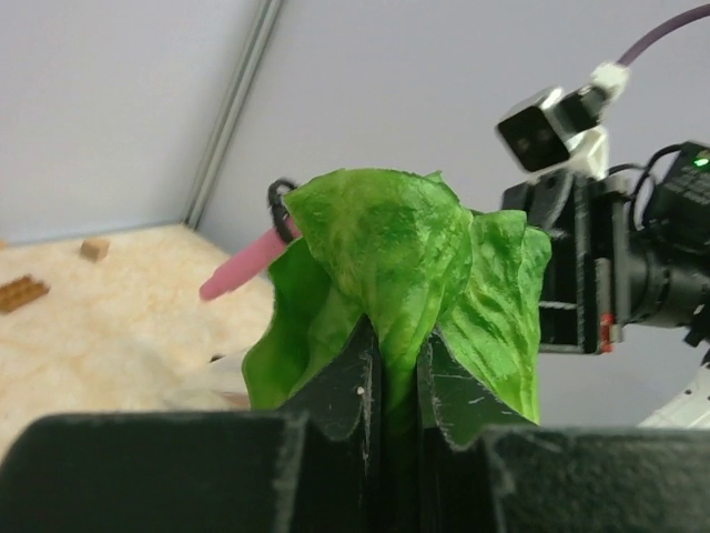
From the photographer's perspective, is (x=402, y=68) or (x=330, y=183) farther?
(x=402, y=68)

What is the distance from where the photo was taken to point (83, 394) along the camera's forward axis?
0.508 m

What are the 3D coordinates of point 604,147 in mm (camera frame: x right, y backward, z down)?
(152, -279, -73)

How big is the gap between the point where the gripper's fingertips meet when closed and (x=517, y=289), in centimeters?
4.2

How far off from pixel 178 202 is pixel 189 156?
99mm

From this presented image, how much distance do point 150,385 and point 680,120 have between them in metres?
0.778

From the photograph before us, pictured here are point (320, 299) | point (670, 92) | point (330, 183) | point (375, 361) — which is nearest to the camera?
point (375, 361)

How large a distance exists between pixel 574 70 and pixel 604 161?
49.2cm

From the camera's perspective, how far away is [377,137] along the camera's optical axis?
2.669 ft

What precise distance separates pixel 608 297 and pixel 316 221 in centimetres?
18.5

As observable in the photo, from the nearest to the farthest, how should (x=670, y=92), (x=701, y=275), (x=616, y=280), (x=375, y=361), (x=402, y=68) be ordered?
(x=375, y=361)
(x=616, y=280)
(x=701, y=275)
(x=670, y=92)
(x=402, y=68)

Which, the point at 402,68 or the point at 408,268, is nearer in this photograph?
the point at 408,268

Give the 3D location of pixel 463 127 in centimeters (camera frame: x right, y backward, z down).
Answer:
(17.4, -75.4, -22.3)

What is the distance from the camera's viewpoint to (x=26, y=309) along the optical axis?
0.580 metres

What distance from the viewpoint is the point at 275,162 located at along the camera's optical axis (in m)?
0.900

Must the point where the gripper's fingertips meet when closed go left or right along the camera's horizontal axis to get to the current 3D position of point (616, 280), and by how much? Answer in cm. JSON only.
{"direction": "right", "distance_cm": 12.2}

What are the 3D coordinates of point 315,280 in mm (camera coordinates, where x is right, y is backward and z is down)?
(-11, -145, 4)

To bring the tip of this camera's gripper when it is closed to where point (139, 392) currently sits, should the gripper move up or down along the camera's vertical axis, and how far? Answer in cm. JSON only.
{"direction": "down", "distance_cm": 11.7}

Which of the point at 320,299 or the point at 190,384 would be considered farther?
the point at 190,384

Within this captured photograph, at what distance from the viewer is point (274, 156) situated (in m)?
0.899

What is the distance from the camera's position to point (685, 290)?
0.279 metres

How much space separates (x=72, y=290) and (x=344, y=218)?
2.086 feet

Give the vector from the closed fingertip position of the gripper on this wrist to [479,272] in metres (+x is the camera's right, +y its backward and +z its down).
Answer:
(0.027, -0.006, -0.017)

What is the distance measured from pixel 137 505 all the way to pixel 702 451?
3.7 cm

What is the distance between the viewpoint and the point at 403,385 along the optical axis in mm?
98

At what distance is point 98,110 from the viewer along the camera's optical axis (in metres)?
0.685

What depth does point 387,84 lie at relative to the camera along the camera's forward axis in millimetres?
789
